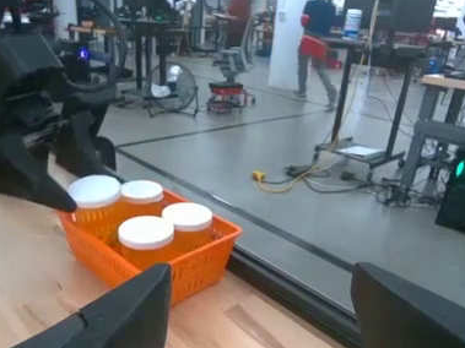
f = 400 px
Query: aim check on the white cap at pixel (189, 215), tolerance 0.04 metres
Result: No.
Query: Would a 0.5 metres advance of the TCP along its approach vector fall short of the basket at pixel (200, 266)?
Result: No.
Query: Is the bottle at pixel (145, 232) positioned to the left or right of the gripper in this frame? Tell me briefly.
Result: It's left for the bottle at pixel (145, 232).
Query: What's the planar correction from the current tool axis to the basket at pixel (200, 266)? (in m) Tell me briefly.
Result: Move the gripper 0.031 metres left and 0.108 metres down.
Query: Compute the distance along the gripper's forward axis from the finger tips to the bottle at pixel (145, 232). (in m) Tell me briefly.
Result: Roughly 0.204 metres ahead of the tips.
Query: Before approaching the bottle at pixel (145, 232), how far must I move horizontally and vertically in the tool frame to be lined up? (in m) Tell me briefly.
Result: Shift 0.076 metres left and 0.076 metres down.
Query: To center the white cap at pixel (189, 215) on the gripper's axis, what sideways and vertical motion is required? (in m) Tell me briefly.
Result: Go 0.043 metres left and 0.075 metres down.
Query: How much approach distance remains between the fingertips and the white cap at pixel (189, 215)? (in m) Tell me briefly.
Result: About 0.240 metres along the axis.
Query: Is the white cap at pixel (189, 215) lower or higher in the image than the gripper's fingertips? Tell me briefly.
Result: The white cap at pixel (189, 215) is higher in the image.
